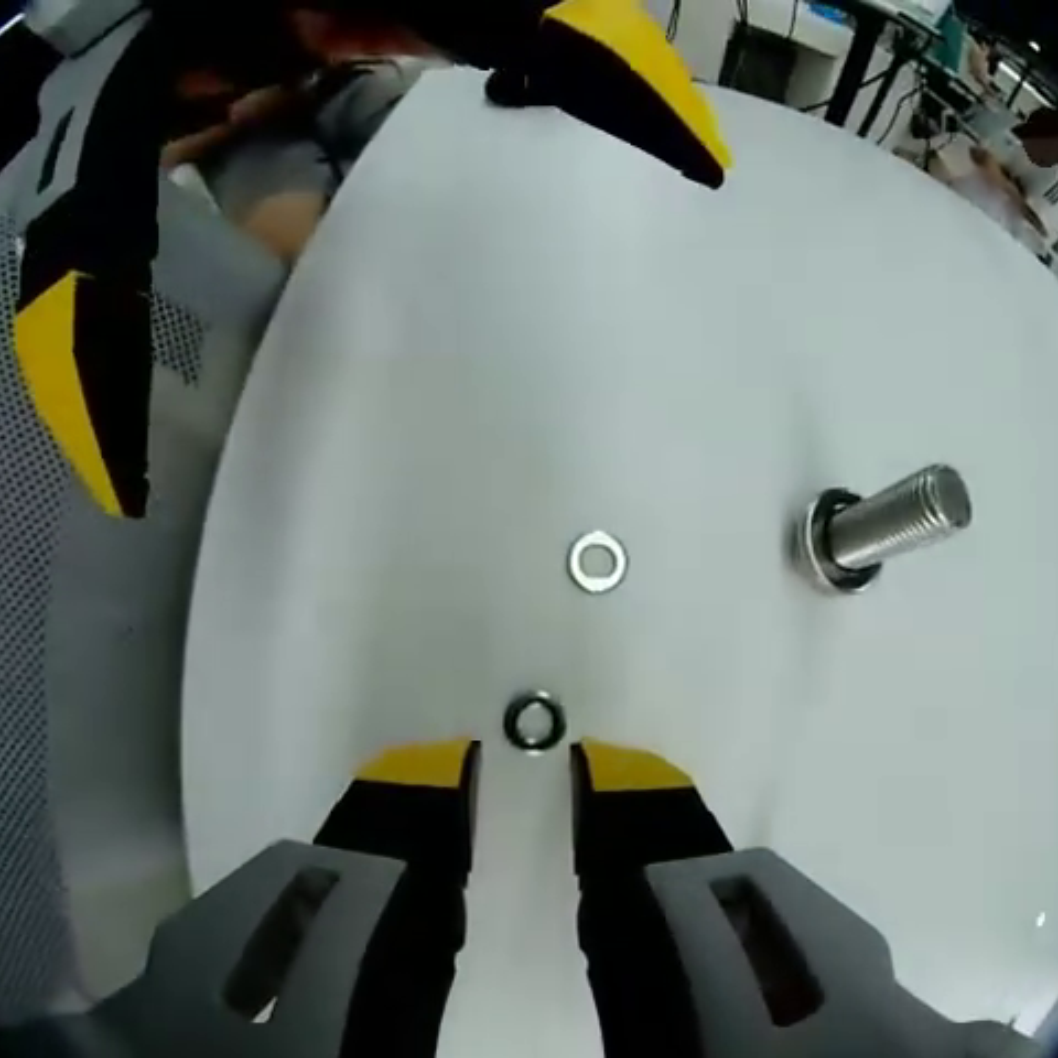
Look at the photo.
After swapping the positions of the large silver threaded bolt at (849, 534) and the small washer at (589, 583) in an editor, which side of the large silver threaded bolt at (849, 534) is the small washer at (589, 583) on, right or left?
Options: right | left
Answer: right
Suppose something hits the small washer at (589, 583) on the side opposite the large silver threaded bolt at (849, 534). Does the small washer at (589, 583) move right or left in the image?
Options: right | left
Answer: right
